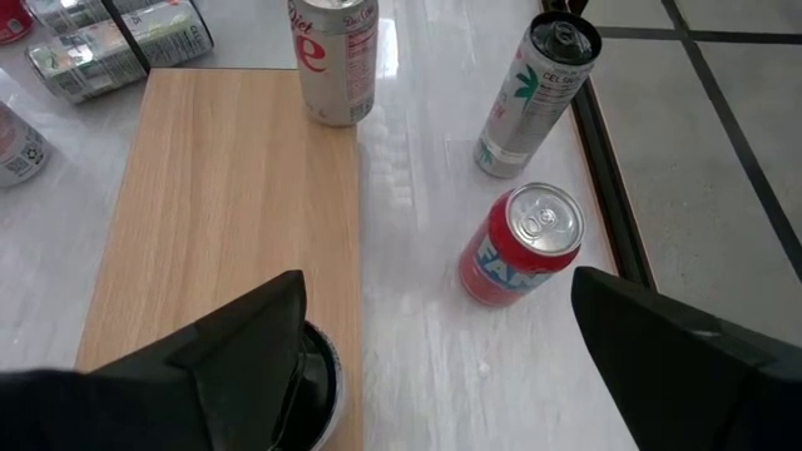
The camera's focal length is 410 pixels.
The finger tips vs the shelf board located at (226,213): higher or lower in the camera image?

lower

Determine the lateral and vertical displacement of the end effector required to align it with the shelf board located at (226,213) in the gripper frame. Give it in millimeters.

left by 155; down by 52

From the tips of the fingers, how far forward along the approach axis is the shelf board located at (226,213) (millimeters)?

218

